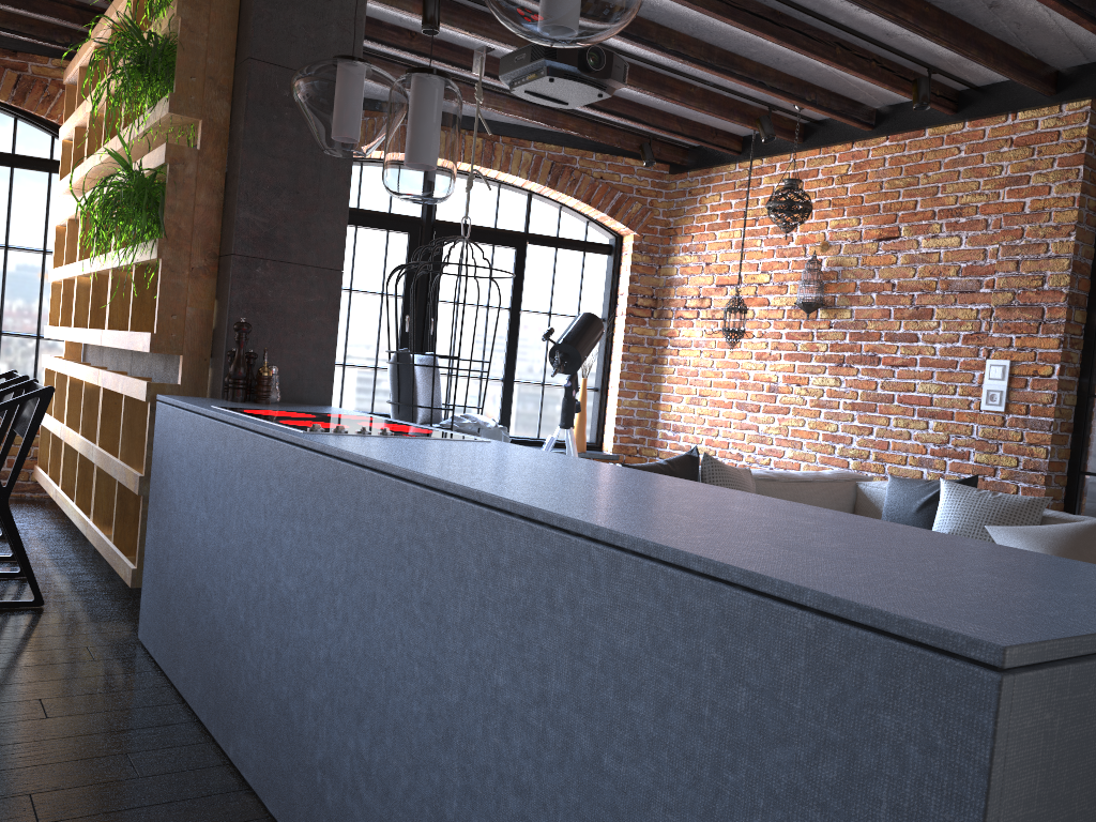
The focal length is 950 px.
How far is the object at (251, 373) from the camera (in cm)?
328.7
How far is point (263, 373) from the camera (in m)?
3.214
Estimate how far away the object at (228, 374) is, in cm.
324.0
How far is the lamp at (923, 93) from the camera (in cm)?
467.6
